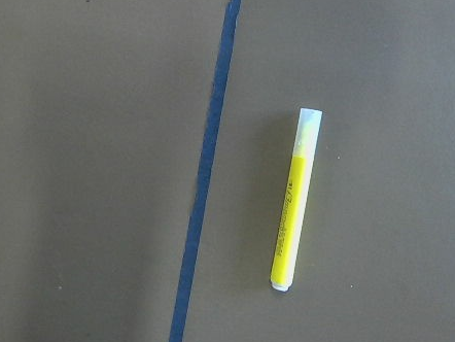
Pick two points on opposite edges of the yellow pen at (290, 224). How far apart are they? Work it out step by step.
Physical size ≈ 13.2 cm
Endpoints: (279, 289), (311, 110)
Size in pixels = √((311 − 279)² + (289 − 110)²) = 182 px
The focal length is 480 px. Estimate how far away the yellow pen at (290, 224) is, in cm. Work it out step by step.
Distance from the camera = focal length × physical size ÷ size in pixels = 480 × 13.2 ÷ 182 = 34.8 cm
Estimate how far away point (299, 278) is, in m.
0.354
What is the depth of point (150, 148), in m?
0.359
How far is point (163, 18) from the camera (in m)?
0.359
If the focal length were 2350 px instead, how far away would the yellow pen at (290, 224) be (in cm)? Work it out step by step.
Distance from the camera = focal length × physical size ÷ size in pixels = 2350 × 13.2 ÷ 182 = 170.4 cm
